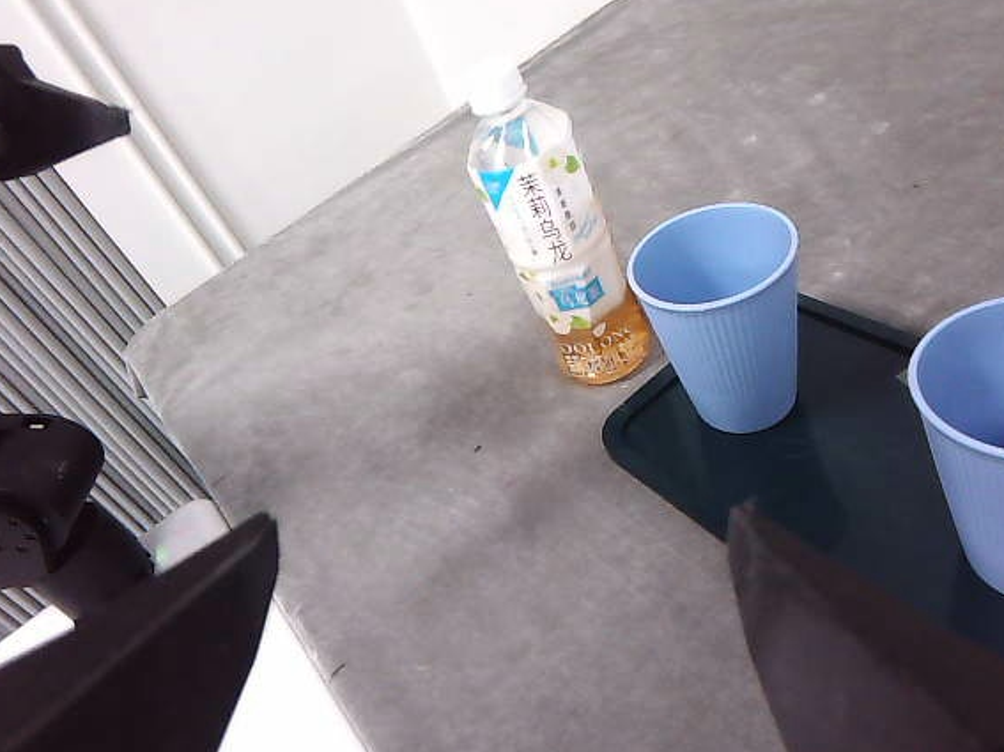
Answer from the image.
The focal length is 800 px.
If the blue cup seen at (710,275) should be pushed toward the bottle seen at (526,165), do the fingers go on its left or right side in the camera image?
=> right
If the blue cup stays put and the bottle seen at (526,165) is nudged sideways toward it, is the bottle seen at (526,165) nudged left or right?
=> right
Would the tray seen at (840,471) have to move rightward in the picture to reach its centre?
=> no
